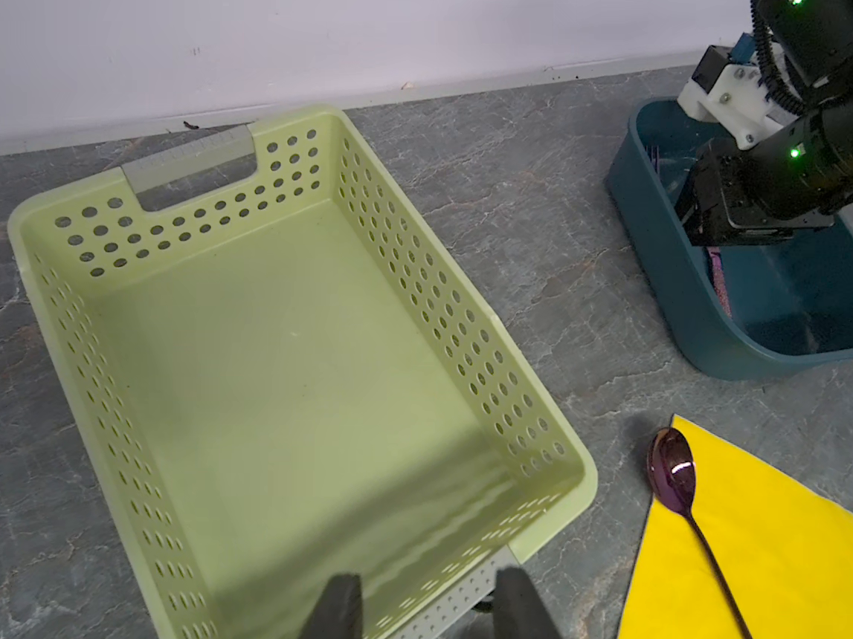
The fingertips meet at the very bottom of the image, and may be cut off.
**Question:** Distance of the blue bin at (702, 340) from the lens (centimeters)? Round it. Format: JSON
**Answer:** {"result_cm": 38}

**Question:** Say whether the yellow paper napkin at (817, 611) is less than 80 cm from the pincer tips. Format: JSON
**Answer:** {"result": true}

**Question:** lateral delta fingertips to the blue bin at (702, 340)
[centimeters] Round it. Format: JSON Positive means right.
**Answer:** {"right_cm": 22}

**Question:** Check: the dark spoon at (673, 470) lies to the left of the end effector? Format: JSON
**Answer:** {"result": false}

